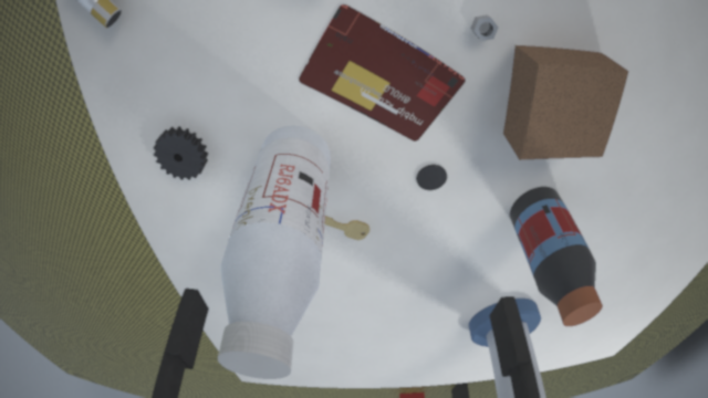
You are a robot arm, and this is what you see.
How long would a straight line from the gear located at 180,153 to the box located at 562,102 be, in centimetres? Roughly is fine. Reply in plain English.
~24cm
Quick sanity check: the gear located at 180,153 more than 10cm out from the camera?
Yep
does the camera sit more than 10cm from the box located at 562,102
Yep
How far apart, point to point, are the key located at 350,228 and the card located at 379,74, in centimetres? Roughly is fine. Reply in plain English.
About 13cm apart.
Checking: how far is the bottle located at 274,253 from my camera right now, in centimetres? Roughly is fine. Reply in plain English.
14cm or so.
Work out how far the nut located at 491,28 is from the bottle located at 274,253. (Unit: centimetres) Roughly is fine. Reply in plain English.
Around 16cm, point to point.
